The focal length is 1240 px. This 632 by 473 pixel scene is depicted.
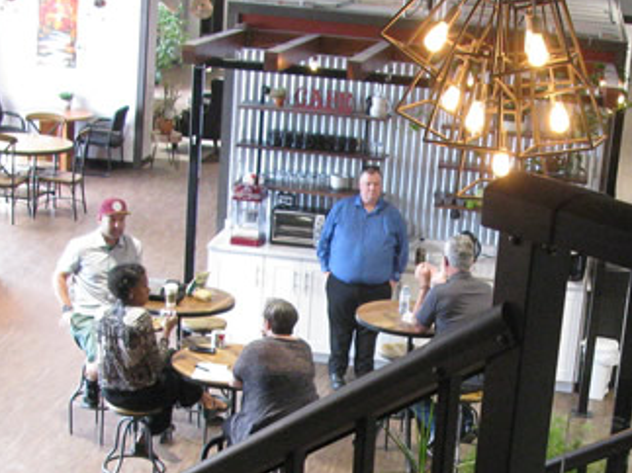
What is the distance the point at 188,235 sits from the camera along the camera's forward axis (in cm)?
941

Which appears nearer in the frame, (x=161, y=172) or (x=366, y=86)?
(x=366, y=86)

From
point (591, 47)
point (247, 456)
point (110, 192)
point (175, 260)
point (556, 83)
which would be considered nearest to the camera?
point (247, 456)

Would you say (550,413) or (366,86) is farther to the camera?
(366,86)

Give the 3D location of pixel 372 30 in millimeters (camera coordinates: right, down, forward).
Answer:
(354, -1289, 7761)

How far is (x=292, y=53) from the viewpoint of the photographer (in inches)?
253

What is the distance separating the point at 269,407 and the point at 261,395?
0.08m

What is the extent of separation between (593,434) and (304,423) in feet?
1.32

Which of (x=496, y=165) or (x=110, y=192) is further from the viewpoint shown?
(x=110, y=192)

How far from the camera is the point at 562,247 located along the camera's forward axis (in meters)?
1.15

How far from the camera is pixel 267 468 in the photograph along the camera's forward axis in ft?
5.14

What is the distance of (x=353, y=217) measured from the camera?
335 inches

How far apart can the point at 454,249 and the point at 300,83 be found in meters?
3.00

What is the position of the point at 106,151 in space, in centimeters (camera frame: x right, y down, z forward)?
(-261, -106, 1554)

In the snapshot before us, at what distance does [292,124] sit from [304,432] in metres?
8.49

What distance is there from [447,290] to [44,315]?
395cm

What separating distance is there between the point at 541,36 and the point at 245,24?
4192 mm

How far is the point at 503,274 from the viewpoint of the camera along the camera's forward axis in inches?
47.7

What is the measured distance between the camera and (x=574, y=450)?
5.17ft

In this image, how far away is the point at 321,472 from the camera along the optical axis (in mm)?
3794

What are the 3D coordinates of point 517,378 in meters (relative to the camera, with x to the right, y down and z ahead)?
(0.20, 0.14, 1.23)

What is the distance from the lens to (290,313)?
642cm

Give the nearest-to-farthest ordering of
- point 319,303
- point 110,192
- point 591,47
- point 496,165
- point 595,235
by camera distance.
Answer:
point 595,235 → point 496,165 → point 591,47 → point 319,303 → point 110,192
